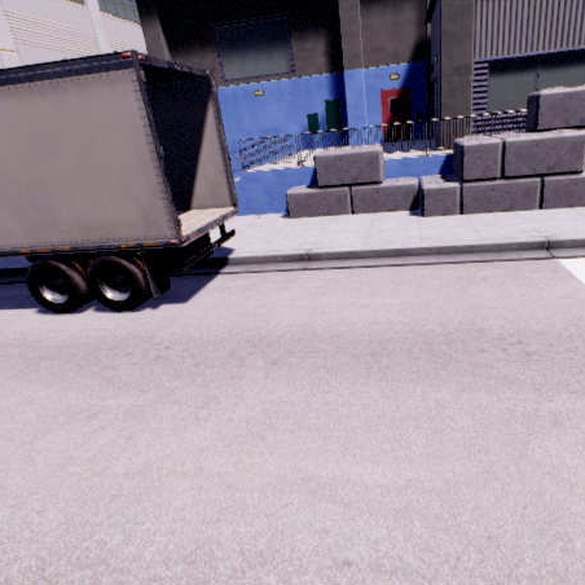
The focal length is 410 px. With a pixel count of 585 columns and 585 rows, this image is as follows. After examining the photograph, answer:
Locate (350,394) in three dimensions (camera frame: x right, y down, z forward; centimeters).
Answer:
(68, 116, 466)

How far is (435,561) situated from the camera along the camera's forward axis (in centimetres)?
274

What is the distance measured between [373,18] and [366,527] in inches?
874

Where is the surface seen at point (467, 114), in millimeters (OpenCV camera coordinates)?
(5671, -5716, 12801)

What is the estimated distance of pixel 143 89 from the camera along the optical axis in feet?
20.9

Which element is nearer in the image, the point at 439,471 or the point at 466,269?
the point at 439,471

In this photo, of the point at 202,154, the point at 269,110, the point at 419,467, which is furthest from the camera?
the point at 269,110

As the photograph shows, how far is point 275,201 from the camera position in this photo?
14.0m

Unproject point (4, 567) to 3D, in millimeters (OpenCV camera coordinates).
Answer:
(-2149, 2084, 3381)

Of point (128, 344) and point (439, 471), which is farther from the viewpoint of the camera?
point (128, 344)

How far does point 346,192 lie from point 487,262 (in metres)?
5.45

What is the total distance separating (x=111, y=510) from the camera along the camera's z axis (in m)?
3.71

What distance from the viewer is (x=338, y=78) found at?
2100 centimetres

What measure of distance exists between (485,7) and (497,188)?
598 centimetres

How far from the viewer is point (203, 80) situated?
8.66m

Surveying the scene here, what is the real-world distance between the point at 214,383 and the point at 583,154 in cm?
1017

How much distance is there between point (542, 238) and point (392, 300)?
3755 millimetres

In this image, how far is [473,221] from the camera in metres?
9.90

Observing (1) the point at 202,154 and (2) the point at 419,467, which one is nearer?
(2) the point at 419,467

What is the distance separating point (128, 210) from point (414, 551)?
254 inches

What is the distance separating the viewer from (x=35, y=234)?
784 centimetres

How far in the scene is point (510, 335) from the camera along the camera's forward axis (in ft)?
17.2

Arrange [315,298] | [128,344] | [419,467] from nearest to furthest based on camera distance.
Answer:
[419,467] < [128,344] < [315,298]
